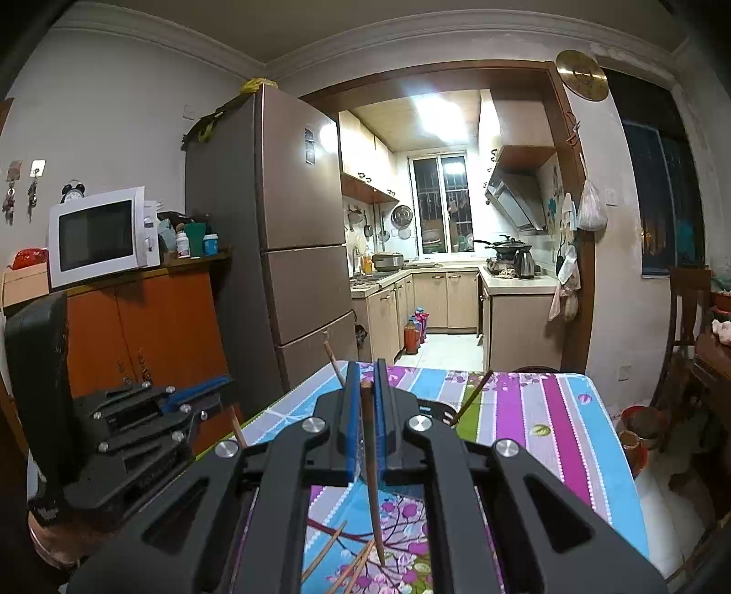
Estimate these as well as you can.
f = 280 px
shallower of point column 384, row 63 and point column 294, row 160 ... point column 294, row 160
depth to point column 257, row 281 ... 0.99 m
farther from viewpoint point column 437, row 254 vs point column 508, row 108 ... point column 437, row 254
proximity winner point column 410, row 90 vs point column 372, row 161 ... point column 410, row 90
range point column 384, row 63 to point column 372, row 161 ... 1.37 m
3D dist point column 294, row 160 to point column 437, row 254 ... 2.82 m
